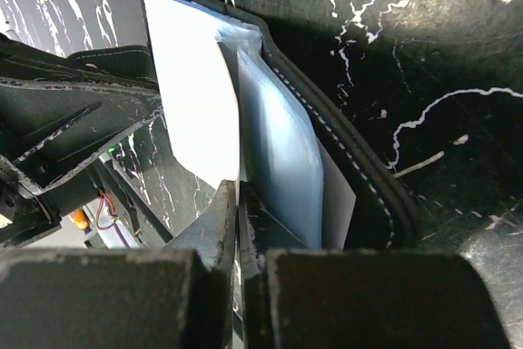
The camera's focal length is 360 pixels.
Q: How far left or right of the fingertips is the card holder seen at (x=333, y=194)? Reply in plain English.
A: The TCP must translate sideways to align with the card holder seen at (x=333, y=194), by 2.7cm to the right.
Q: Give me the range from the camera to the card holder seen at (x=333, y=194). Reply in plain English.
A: From the lens, the card holder seen at (x=333, y=194) is about 9.9cm away.
